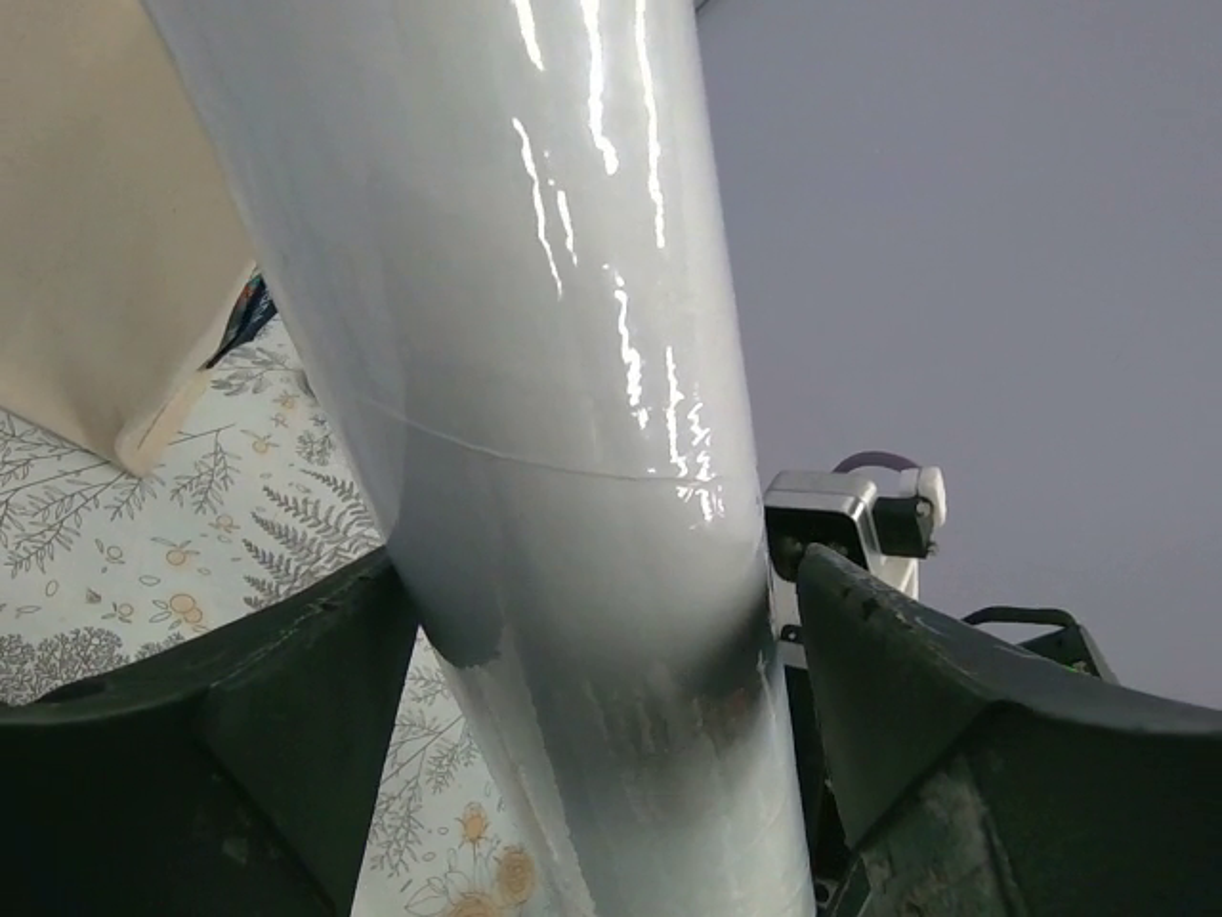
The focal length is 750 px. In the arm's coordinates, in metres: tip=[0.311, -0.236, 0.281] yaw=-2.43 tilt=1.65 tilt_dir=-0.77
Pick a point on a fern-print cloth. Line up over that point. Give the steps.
Fern-print cloth: pixel (125, 568)
Spot straight below the gripper: (92, 880)
Offset right in the picture: about -0.047 m, ignoring height (the point only appears right of the landing spot because of the viewpoint)
Offset up in the picture: about 0.120 m
Picture right, in the arm's axes = (cos(yaw), sin(yaw)) = (cos(-2.43), sin(-2.43)) = (-0.757, -0.653)
Picture up, in the arm's axes = (-sin(yaw), cos(yaw)) = (0.653, -0.757)
Move = offset right * picture right + offset up * picture up = -0.047 * (-0.757, -0.653) + 0.120 * (0.653, -0.757) = (0.114, -0.060) m
Goal = tip + move = (0.311, -0.236) + (0.114, -0.060) = (0.425, -0.296) m
Length of the move = sqrt(0.114^2 + (-0.060)^2) = 0.129 m
Lined up already (within 0.02 m)? 0.129 >= 0.02, so no
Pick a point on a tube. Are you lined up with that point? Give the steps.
Tube: pixel (472, 182)
Spot straight below the gripper: (92, 880)
Offset right in the picture: about -0.068 m, ignoring height (the point only appears right of the landing spot because of the viewpoint)
Offset up in the picture: about -0.018 m, ignoring height (the point only appears above the landing spot because of the viewpoint)
Picture right, in the arm's axes = (cos(yaw), sin(yaw)) = (cos(-2.43), sin(-2.43)) = (-0.757, -0.653)
Picture up, in the arm's axes = (-sin(yaw), cos(yaw)) = (0.653, -0.757)
Move = offset right * picture right + offset up * picture up = -0.068 * (-0.757, -0.653) + (-0.018) * (0.653, -0.757) = (0.040, 0.058) m
Goal = tip + move = (0.311, -0.236) + (0.040, 0.058) = (0.351, -0.178) m
Length of the move = sqrt(0.040^2 + 0.058^2) = 0.070 m
Lined up (within 0.02 m)? 0.070 >= 0.02, so no
